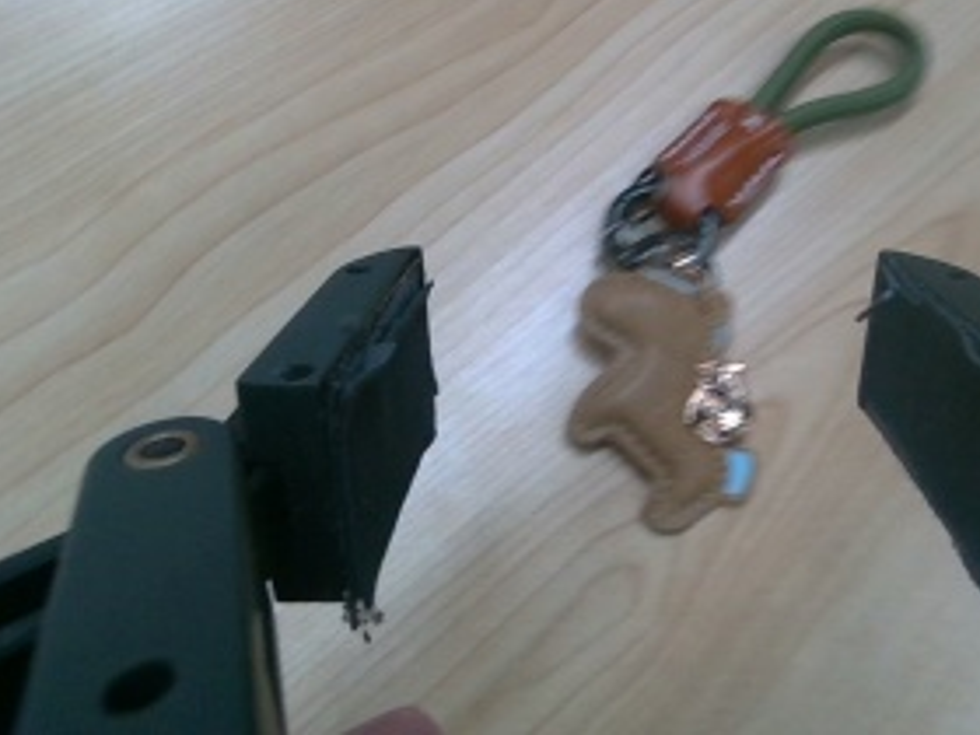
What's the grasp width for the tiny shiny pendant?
14 mm.
